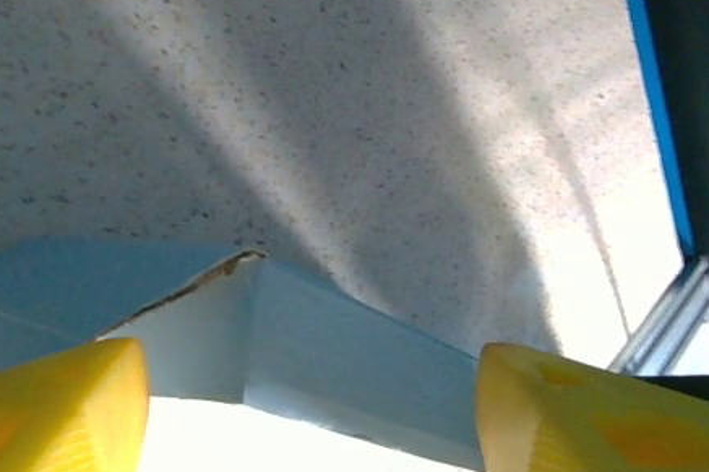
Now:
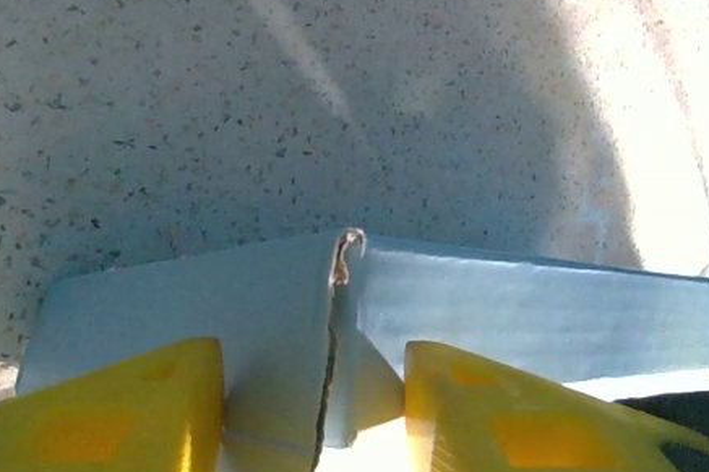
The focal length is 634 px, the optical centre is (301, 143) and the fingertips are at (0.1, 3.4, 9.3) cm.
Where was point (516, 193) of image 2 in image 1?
[441, 281]
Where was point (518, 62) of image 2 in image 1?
[438, 168]
